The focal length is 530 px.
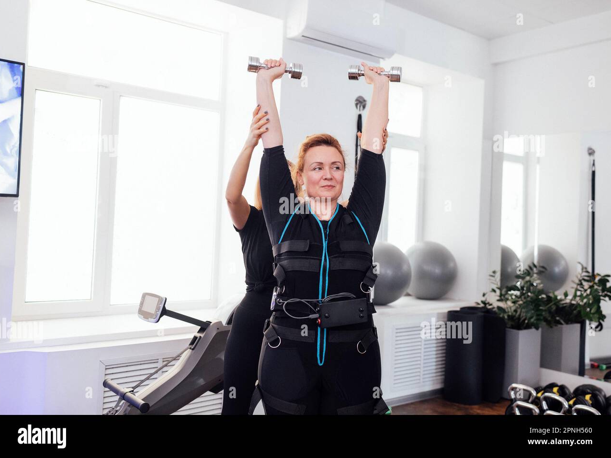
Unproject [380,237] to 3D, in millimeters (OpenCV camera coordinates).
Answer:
(646, 74, 4508)

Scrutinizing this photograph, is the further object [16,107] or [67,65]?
[67,65]

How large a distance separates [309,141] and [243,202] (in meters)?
0.45

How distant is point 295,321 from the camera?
1.40 meters

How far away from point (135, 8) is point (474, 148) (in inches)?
113

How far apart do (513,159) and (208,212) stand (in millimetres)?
2587

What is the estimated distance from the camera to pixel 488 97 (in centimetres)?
463

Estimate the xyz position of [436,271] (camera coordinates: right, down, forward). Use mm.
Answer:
(1058, 343, 4235)

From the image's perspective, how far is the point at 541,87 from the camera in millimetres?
4373

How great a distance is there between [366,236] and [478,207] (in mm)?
3240

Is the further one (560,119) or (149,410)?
(560,119)

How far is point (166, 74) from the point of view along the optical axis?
340cm

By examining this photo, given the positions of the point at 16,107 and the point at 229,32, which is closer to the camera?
the point at 16,107

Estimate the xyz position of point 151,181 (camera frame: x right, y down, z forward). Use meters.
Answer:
(-0.98, -0.30, 3.35)

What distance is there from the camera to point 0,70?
227cm

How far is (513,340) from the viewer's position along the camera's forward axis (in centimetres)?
390

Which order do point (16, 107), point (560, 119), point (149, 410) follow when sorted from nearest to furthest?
point (149, 410) < point (16, 107) < point (560, 119)

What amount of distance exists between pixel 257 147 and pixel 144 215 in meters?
0.84

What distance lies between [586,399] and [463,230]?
5.68 ft

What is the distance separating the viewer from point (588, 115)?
13.3 feet

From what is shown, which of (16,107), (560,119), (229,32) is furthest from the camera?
(560,119)

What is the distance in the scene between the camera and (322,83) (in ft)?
11.4

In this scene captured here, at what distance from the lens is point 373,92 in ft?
5.09
